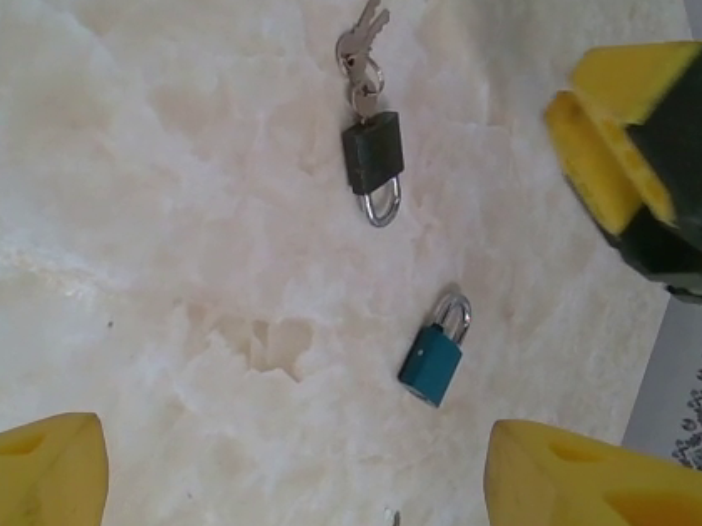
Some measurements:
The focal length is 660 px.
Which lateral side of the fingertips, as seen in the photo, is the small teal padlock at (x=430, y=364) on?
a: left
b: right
b: right
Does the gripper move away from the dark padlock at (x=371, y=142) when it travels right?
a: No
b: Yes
a: No
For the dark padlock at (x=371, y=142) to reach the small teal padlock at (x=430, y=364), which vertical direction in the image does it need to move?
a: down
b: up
a: down
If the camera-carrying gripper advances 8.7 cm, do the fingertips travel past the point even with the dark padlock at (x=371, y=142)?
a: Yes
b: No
b: No
